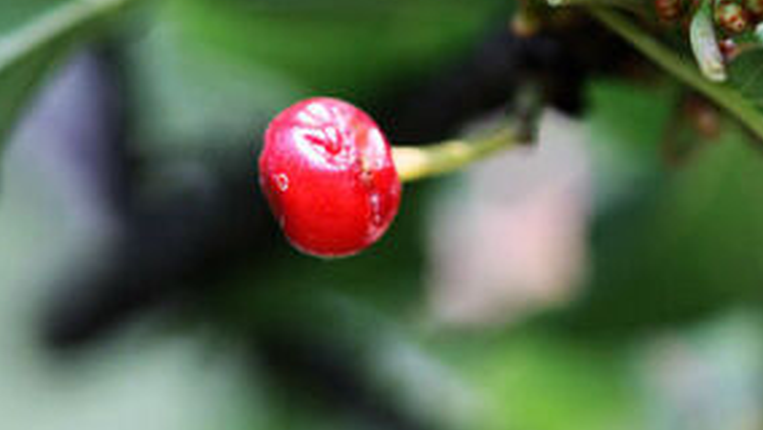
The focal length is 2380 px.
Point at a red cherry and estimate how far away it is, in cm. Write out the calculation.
Location: (329, 176)
Endpoints: (302, 103), (355, 251)
Size in pixels = √((355 - 302)² + (251 - 103)²) = 157 px
True size ≈ 1.1 cm
Distance from the camera = focal length · true size / size in pixels = 2380 · 1.1 / 157 = 16.7 cm
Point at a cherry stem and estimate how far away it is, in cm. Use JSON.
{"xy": [455, 151], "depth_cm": 17.5}
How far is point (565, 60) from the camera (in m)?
0.189
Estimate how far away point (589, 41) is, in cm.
18.6
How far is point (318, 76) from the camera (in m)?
0.266
